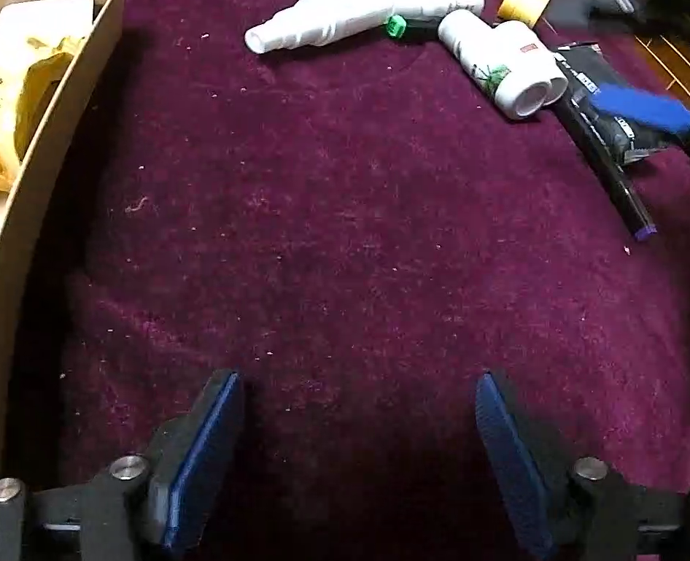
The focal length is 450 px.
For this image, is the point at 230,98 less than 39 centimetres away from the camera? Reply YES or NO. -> YES.
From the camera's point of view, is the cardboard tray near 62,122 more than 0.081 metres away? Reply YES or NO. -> YES.
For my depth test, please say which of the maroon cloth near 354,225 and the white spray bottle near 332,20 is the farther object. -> Looks like the white spray bottle.
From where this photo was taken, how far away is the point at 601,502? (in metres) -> It's about 0.062 metres away.
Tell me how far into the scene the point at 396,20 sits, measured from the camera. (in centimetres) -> I'd say 23.5 centimetres.
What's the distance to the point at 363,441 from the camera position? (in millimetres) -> Close to 126 millimetres.
